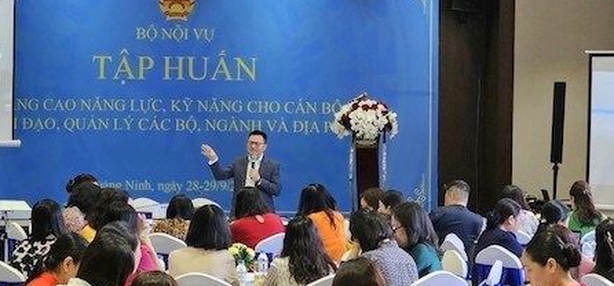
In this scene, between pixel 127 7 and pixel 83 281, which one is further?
pixel 127 7

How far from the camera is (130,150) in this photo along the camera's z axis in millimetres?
14007

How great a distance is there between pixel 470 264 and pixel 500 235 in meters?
0.86

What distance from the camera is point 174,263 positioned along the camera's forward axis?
7.46m

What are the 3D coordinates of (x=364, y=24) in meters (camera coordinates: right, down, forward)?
(0.57, -1.20, 14.34)

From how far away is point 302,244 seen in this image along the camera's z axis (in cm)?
707

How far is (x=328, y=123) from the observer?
46.9 ft

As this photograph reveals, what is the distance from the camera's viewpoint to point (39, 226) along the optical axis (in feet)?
24.5

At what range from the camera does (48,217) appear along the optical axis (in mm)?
7443

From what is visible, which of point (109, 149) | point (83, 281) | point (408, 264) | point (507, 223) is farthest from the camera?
point (109, 149)

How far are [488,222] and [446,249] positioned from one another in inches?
13.0

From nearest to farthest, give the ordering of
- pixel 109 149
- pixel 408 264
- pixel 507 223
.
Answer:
1. pixel 408 264
2. pixel 507 223
3. pixel 109 149

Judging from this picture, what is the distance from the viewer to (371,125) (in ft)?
39.4

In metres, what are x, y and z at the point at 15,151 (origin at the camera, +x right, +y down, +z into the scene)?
(-2.85, 0.09, 13.77)

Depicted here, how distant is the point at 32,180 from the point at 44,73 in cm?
108

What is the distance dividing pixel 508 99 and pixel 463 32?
101 centimetres

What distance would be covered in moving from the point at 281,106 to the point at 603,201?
328 cm

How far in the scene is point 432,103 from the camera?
47.3ft

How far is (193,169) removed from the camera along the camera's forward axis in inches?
556

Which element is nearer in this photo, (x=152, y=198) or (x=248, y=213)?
(x=248, y=213)

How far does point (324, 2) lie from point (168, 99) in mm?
1840

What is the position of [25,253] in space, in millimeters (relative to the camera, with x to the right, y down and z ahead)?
(-1502, 592, 7499)
